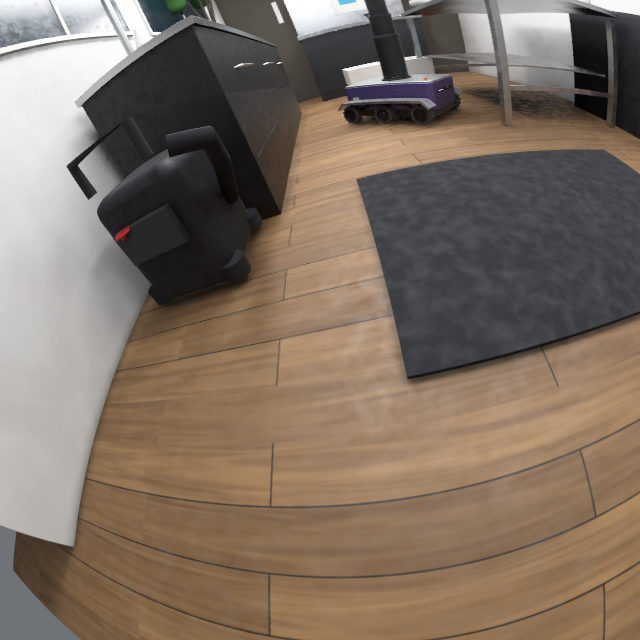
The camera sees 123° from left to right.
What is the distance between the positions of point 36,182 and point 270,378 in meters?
1.00

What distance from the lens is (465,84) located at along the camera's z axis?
216.1 cm

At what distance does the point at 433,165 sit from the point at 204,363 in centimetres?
109.8

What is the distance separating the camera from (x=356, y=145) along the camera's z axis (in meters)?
1.45

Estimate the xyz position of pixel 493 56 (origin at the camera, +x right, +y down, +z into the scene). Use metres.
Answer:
(1.335, -2.028, 1.357)

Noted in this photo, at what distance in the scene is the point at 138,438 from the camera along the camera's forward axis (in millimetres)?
650

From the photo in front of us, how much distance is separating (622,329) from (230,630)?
1.00 metres

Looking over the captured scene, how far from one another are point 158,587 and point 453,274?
3.222ft

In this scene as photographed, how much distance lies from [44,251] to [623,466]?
4.947ft

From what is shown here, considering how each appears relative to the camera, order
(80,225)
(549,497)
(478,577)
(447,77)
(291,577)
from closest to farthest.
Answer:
1. (478,577)
2. (549,497)
3. (291,577)
4. (80,225)
5. (447,77)

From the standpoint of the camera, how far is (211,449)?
57.6 centimetres

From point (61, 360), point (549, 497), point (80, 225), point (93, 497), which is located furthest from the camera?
point (80, 225)

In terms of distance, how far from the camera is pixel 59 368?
2.092 ft

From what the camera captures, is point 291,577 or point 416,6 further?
point 416,6

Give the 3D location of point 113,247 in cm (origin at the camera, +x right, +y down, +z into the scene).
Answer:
(-80.0, -28.1, 93.6)

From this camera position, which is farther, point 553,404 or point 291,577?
point 553,404

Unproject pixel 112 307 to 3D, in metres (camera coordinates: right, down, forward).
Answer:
(-0.756, -0.046, 0.901)

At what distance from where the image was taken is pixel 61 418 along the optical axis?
0.60 metres

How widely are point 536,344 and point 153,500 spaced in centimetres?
89.1

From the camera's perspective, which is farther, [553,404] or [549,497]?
[553,404]

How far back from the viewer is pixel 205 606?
34.6 centimetres

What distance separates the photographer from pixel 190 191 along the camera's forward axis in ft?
2.28

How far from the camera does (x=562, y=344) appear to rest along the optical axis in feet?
1.53
